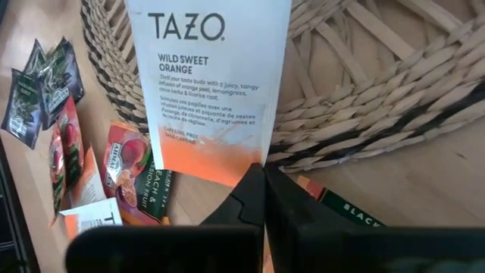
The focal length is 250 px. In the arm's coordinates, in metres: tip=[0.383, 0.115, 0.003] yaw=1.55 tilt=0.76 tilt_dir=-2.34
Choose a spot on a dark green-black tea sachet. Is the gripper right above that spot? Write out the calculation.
Dark green-black tea sachet: pixel (20, 123)
Going straight down, the gripper lands at: (270, 178)
Gap right in the picture ≈ -0.309 m
Gap up in the picture ≈ 0.055 m
Picture right, in the arm's axes = (cos(yaw), sin(yaw)) = (cos(1.55), sin(1.55)) = (0.021, 1.000)
Picture up, in the arm's axes = (-sin(yaw), cos(yaw)) = (-1.000, 0.021)
Move = gap right * picture right + gap up * picture up = -0.309 * (0.021, 1.000) + 0.055 * (-1.000, 0.021) = (-0.061, -0.308) m
Goal = tip + move = (0.383, 0.115) + (-0.061, -0.308) = (0.322, -0.193) m
Distance to move = sqrt((-0.061)^2 + (-0.308)^2) = 0.314 m
Lined up (within 0.02 m)? 0.314 >= 0.02, so no
